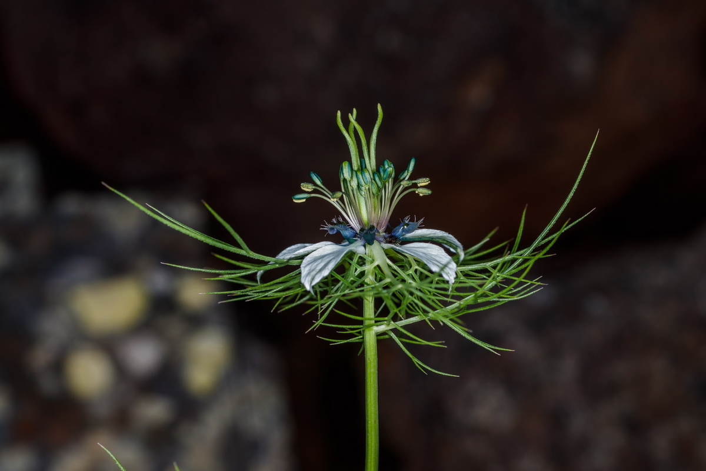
[INFO] sensor-to-cluster of stamens located at (364, 183) distance: 177 millimetres
[INFO] the nigella damascena flower located at (370, 215) depth (from camera): 180 millimetres
[INFO] real distance the nigella damascena flower located at (370, 215) to the white petal located at (296, 252): 22 millimetres
[INFO] the white petal located at (296, 252) distance to camera: 164 millimetres
